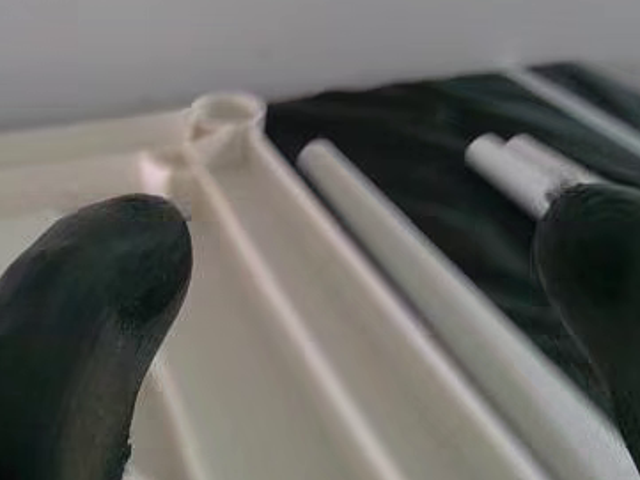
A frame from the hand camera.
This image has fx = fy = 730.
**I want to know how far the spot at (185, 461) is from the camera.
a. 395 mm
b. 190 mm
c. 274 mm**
c. 274 mm

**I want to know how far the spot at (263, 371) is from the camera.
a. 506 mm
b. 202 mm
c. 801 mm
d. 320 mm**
d. 320 mm

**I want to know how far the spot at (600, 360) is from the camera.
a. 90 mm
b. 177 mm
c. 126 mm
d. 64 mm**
a. 90 mm

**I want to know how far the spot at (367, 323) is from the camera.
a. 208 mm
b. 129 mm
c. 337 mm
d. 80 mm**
c. 337 mm

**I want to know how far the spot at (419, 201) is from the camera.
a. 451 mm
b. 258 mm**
a. 451 mm

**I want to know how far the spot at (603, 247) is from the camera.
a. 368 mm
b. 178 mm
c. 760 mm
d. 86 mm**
d. 86 mm

